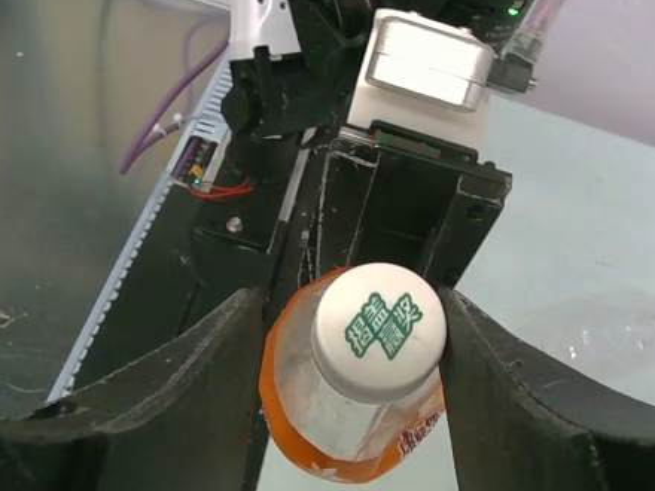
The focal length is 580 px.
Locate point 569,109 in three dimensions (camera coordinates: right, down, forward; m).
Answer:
(0.356, -0.201, 0.836)

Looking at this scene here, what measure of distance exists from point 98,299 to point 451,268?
1.067ft

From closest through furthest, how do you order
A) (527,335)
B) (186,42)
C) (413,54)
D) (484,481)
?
(484,481), (413,54), (527,335), (186,42)

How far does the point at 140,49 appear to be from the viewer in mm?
675

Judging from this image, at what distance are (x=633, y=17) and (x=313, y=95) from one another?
49.0 cm

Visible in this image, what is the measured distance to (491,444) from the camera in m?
0.088

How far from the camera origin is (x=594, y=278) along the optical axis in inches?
24.32

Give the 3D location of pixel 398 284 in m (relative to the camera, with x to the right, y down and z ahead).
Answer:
(0.016, 0.009, 0.133)

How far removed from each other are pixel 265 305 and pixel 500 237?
0.276 m

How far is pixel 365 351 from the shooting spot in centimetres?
12.9

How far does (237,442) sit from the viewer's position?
0.119 metres

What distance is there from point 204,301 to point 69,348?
0.108 m

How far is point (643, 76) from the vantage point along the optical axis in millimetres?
772

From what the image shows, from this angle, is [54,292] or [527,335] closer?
[54,292]

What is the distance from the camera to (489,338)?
4.13 inches

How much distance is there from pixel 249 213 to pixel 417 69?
14.54 inches

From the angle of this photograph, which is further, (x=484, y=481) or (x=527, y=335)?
(x=527, y=335)

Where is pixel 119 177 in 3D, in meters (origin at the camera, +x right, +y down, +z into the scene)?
(-0.196, -0.064, 0.557)

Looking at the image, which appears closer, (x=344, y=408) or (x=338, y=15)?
(x=344, y=408)

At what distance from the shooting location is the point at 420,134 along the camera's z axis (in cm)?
25.5

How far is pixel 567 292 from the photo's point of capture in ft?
1.961

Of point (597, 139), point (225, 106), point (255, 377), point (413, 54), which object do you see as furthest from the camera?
point (597, 139)

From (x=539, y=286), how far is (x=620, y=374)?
11.2 cm
